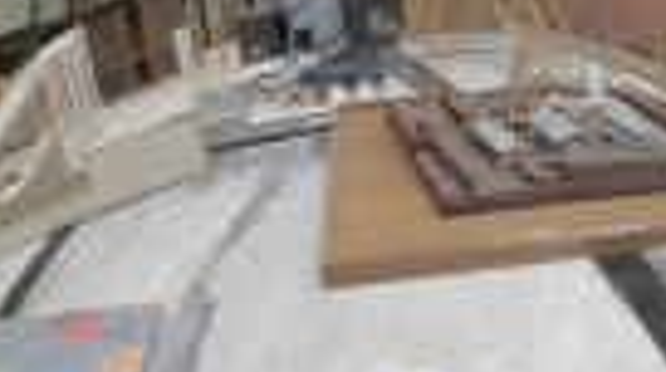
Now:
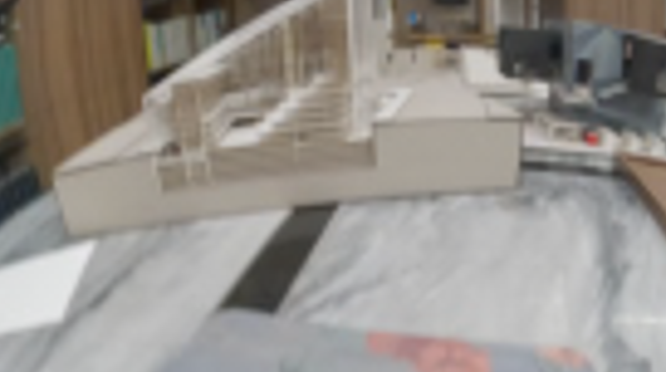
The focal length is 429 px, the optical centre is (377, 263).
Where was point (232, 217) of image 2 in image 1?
[15, 253]
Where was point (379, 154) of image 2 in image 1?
[92, 177]
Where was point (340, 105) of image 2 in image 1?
[60, 149]
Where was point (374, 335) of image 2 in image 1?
[51, 316]
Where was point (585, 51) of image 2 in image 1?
[301, 20]
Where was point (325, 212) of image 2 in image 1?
[68, 232]
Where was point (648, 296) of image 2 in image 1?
[261, 241]
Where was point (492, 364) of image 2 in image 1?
[101, 322]
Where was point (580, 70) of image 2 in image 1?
[301, 40]
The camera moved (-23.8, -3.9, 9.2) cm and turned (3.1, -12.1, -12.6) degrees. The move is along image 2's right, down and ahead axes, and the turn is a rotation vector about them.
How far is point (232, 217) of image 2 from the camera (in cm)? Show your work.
Same point in image 1: (15, 253)
Lens distortion: too large to triangulate
Estimated depth ≈ 44.3 cm
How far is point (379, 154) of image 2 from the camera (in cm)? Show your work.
Same point in image 1: (92, 177)
Lens distortion: too large to triangulate
Estimated depth ≈ 43.8 cm
